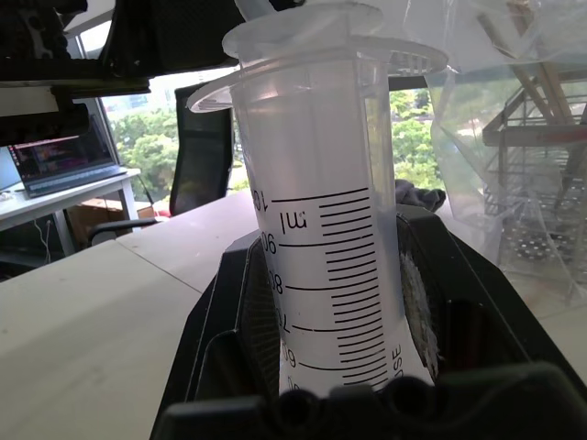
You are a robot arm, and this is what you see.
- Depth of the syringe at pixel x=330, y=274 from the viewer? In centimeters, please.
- The camera is 8.2 cm from the syringe at pixel x=330, y=274.
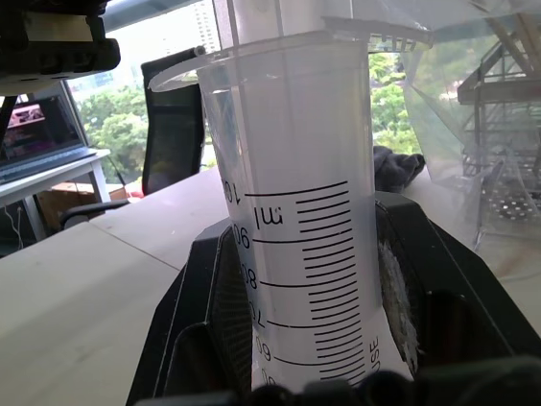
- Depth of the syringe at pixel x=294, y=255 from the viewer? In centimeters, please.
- The camera is 8.1 cm from the syringe at pixel x=294, y=255.
